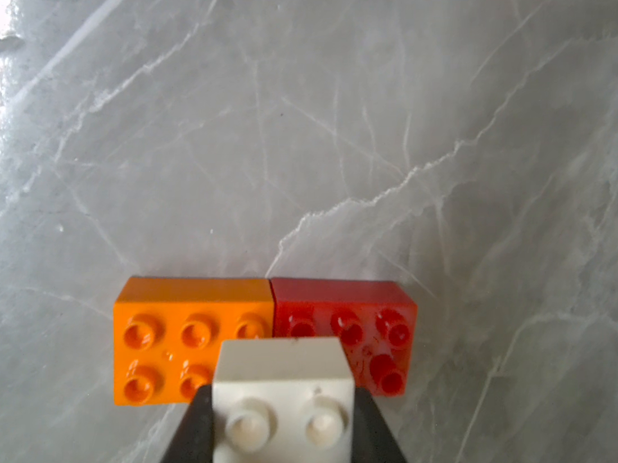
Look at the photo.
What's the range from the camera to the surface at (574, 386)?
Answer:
0.184 metres
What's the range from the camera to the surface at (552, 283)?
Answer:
0.167 metres
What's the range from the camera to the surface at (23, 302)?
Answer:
0.122 metres
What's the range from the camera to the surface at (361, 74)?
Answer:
0.127 metres
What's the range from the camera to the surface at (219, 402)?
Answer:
0.085 metres
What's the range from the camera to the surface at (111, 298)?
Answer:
0.128 metres
